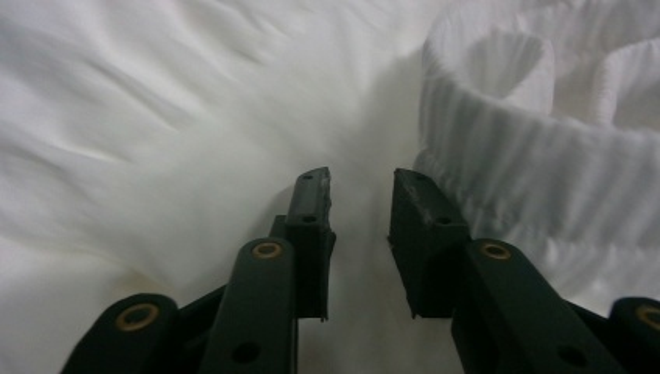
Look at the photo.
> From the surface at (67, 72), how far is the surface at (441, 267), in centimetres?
20.0 centimetres.
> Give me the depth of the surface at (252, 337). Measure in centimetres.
5.2 centimetres.
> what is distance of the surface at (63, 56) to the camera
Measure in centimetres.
17.5 centimetres.
